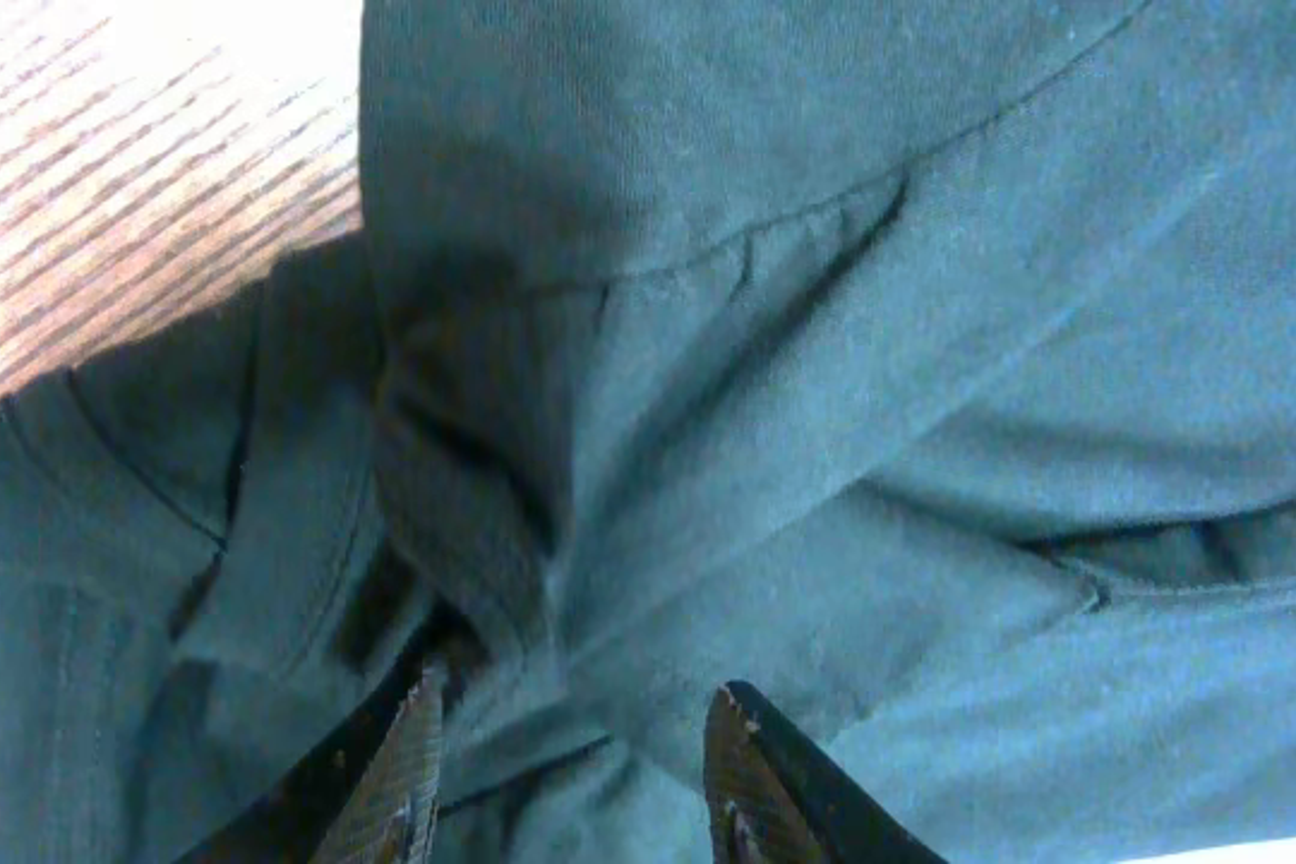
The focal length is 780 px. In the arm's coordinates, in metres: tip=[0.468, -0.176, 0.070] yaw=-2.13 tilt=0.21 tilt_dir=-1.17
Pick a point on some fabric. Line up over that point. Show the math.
Fabric: at (793, 382)
Where the gripper would land: (539, 531)
Gap right in the image: about 0.047 m
Gap up in the image: about 0.028 m
Image right, in the arm's axes = (cos(yaw), sin(yaw)) = (cos(-2.13), sin(-2.13)) = (-0.531, -0.848)
Image up, in the arm's axes = (-sin(yaw), cos(yaw)) = (0.848, -0.531)
Move = gap right * image right + gap up * image up = 0.047 * (-0.531, -0.848) + 0.028 * (0.848, -0.531) = (-0.001, -0.055) m
Target = tip + move = (0.468, -0.176) + (-0.001, -0.055) = (0.467, -0.231) m
Distance to move = sqrt((-0.001)^2 + (-0.055)^2) = 0.055 m
Lined up before the move (within 0.02 m)? 0.055 >= 0.02, so no
